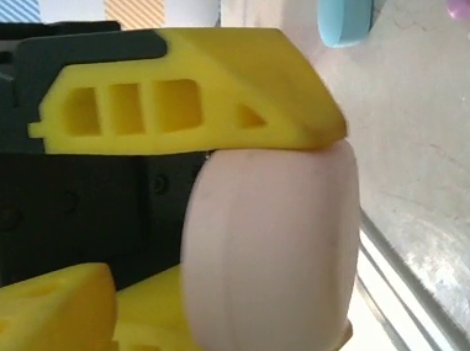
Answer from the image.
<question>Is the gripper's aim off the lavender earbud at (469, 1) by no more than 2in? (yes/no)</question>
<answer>No.</answer>
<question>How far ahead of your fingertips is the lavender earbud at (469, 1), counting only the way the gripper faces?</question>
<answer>Still 0.15m.</answer>
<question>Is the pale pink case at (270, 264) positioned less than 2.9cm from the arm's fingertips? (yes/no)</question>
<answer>Yes.</answer>
